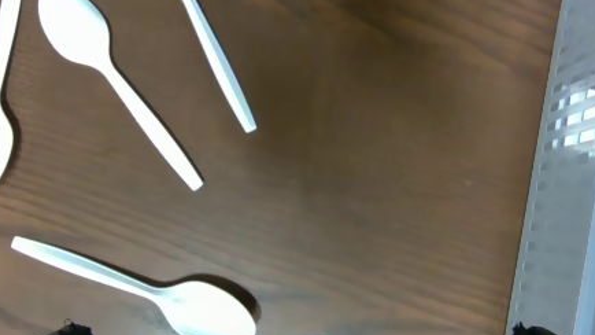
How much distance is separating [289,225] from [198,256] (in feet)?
0.207

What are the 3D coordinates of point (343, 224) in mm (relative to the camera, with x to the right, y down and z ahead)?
(31, 38, 297)

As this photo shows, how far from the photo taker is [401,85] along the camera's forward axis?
12.11 inches

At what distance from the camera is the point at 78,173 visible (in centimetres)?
28.9

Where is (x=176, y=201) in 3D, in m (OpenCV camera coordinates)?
(-0.079, 0.022, 0.291)

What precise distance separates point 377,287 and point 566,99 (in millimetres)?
168

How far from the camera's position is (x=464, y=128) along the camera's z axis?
308 mm

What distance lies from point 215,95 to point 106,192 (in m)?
0.096

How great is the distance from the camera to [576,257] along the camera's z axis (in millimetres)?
235

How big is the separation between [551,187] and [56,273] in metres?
0.320

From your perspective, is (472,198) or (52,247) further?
(472,198)

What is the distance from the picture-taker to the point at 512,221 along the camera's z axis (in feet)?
0.998

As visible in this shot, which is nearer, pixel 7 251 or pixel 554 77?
pixel 7 251

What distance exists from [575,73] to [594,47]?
0.070 ft

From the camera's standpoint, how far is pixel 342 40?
0.308 m

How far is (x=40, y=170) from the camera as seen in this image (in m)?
0.287

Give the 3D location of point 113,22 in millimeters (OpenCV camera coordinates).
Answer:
(-122, -95, 299)

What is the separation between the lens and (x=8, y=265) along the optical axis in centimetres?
28.1

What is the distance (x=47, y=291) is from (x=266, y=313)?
5.57 inches

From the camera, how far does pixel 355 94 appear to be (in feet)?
1.001
